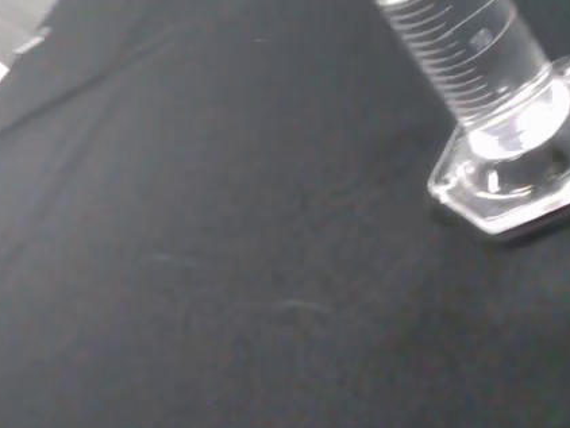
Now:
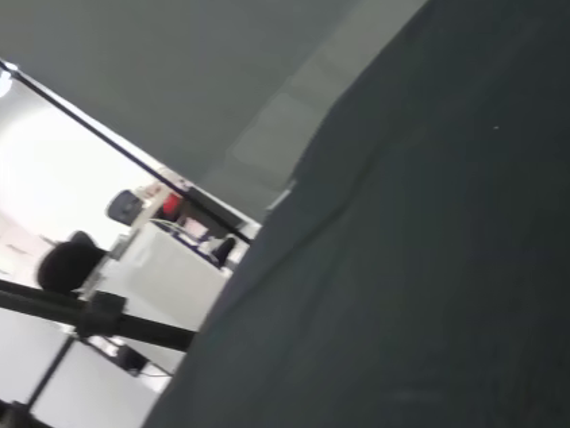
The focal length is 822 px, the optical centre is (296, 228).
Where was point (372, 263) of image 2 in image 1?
[134, 137]
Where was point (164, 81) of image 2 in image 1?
out of view
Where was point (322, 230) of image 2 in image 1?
[81, 91]
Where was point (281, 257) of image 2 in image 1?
[34, 108]
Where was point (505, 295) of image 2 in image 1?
[251, 188]
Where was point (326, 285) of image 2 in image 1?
[85, 148]
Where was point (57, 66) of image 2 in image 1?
out of view
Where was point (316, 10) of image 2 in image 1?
out of view
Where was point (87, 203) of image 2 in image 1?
out of view
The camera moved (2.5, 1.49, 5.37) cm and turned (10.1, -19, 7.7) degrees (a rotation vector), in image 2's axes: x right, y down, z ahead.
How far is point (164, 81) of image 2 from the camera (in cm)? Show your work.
In image 1: out of view, so can't triangulate
Estimated depth ≈ 190.4 cm
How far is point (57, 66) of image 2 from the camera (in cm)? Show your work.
In image 1: out of view, so can't triangulate
Estimated depth ≈ 191.8 cm
